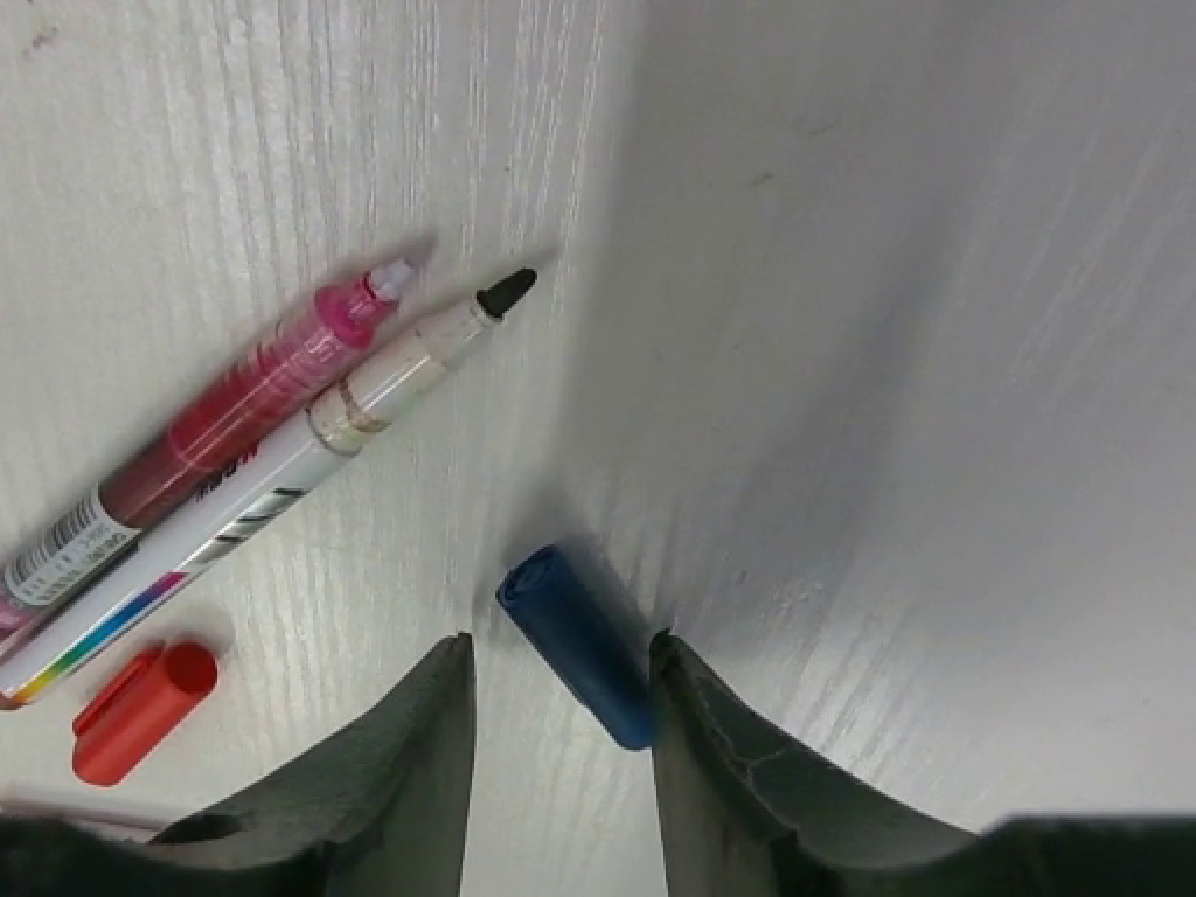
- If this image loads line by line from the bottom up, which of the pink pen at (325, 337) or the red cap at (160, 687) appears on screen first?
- The red cap
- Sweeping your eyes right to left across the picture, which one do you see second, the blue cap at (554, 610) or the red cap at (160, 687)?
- The red cap
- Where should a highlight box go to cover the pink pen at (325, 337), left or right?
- Left
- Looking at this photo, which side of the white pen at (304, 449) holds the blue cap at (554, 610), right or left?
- Right
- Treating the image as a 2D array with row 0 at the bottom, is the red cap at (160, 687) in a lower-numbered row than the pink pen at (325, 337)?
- Yes
